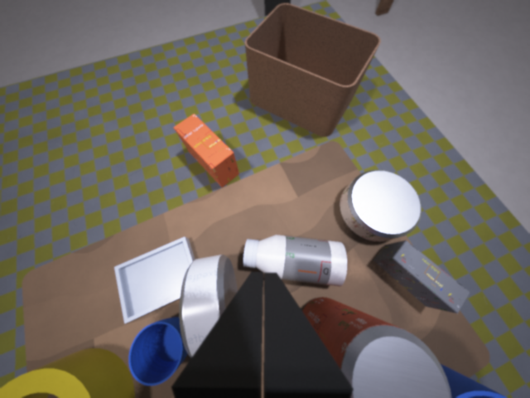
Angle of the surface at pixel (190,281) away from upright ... 57 deg
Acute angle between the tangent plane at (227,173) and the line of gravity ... 0 deg
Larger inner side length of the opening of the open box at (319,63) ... 5.6 inches
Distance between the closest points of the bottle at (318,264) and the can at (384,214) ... 1.2 inches
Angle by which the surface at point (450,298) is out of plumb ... 90 deg
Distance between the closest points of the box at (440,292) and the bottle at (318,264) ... 1.9 inches
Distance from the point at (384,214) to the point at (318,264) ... 3.9 inches
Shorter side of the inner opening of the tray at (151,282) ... 2.2 inches
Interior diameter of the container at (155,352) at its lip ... 1.8 inches
